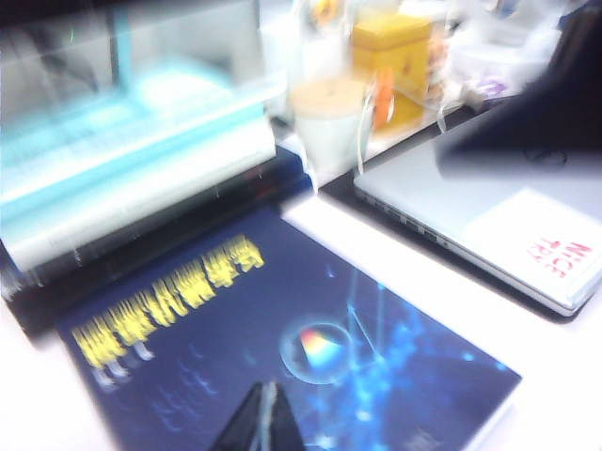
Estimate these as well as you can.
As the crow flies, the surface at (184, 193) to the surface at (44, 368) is 7.0 inches.
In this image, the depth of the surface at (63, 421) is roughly 11.1 inches.
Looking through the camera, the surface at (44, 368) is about 12.4 inches away.
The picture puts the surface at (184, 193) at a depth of 15.7 inches.
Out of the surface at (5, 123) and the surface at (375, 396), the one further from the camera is the surface at (5, 123).
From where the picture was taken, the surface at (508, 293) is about 13.0 inches away.
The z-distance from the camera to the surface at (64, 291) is 13.1 inches.
